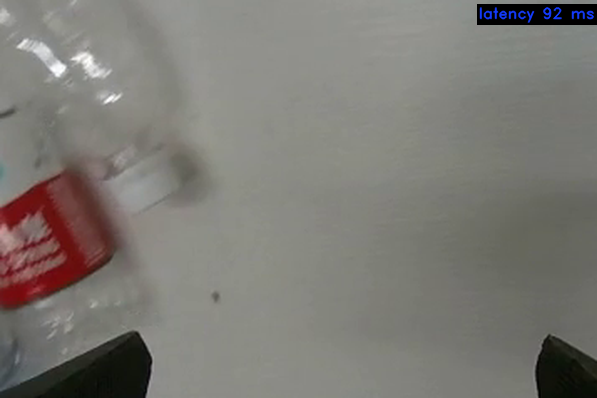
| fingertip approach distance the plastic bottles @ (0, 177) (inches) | 6.0 |
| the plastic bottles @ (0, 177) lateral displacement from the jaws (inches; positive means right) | -6.8 |
